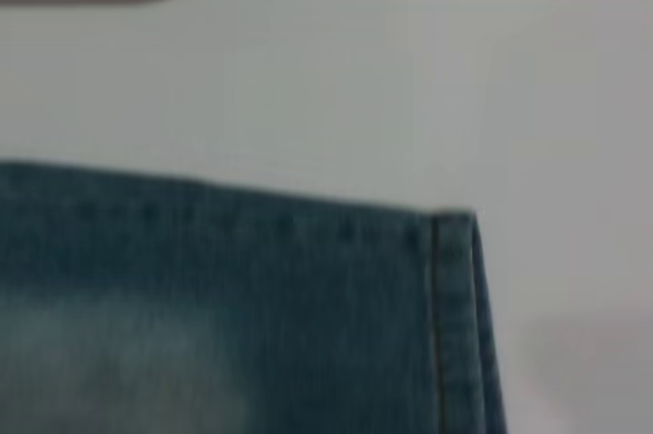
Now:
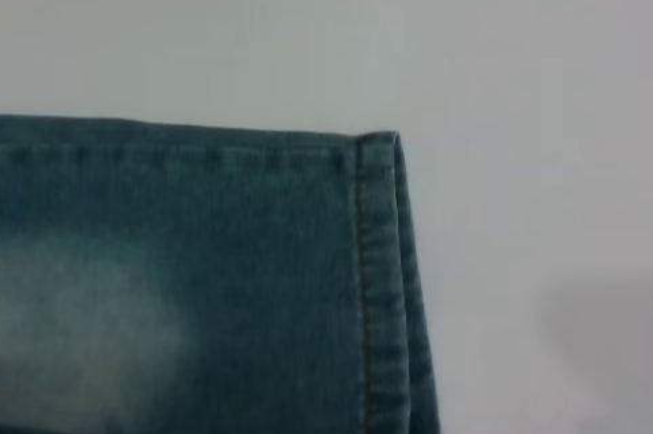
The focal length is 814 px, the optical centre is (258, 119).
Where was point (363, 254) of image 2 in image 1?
[439, 336]
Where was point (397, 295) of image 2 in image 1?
[475, 383]
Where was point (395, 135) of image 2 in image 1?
[472, 215]
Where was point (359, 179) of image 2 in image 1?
[435, 259]
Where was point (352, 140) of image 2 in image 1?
[428, 217]
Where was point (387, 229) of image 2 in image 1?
[465, 313]
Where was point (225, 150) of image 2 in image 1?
[297, 217]
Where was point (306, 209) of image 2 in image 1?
[379, 284]
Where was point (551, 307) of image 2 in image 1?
[633, 404]
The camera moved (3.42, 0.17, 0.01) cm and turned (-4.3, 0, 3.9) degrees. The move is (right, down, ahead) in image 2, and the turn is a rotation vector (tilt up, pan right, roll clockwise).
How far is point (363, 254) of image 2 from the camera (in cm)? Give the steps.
Same point in image 1: (439, 336)
Lens distortion: small
Corrected for the turn = (439, 336) rotated by (4.3, 0, -3.9) degrees = (448, 259)
Parallax in x = 448 - 363 = 85 px
Pixels from centre = 448 - 258 = 190 px
Depth = (focal length * move right - pixels from centre * move ahead) / parallax = (814 * 3.42 - 190 * 0.01) / 85 = (2783.88 - 1.9) / 85 = 2781.98 / 85 = 32.7 cm
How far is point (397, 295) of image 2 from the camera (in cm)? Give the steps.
Same point in image 1: (475, 383)
Lens distortion: small
Corrected for the turn = (475, 383) rotated by (4.3, 0, -3.9) degrees = (486, 302)
Parallax in x = 486 - 397 = 89 px
Pixels from centre = 486 - 258 = 228 px
Depth = (focal length * move right - pixels from centre * move ahead) / parallax = (814 * 3.42 - 228 * 0.01) / 89 = (2783.88 - 2.28) / 89 = 2781.6 / 89 = 31.3 cm
